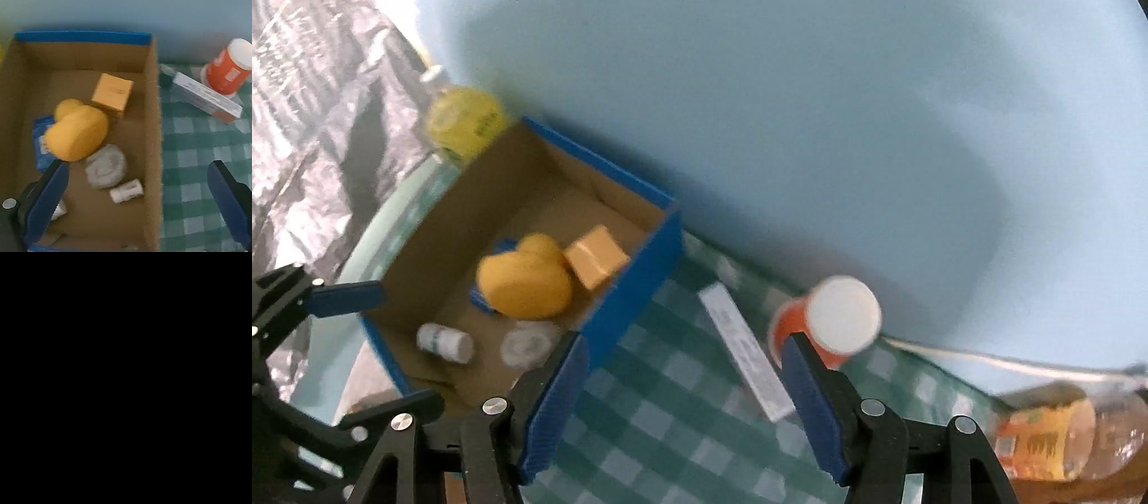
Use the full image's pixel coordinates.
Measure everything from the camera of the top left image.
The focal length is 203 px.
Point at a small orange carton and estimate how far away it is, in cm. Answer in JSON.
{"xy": [113, 92], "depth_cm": 30.0}
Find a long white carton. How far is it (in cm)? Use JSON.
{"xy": [206, 95], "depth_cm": 32.5}
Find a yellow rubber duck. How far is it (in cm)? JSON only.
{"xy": [76, 132], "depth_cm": 24.2}
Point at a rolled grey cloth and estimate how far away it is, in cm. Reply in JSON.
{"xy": [106, 168], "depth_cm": 25.7}
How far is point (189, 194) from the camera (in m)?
0.307
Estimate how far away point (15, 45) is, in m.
0.276
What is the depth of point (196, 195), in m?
0.307
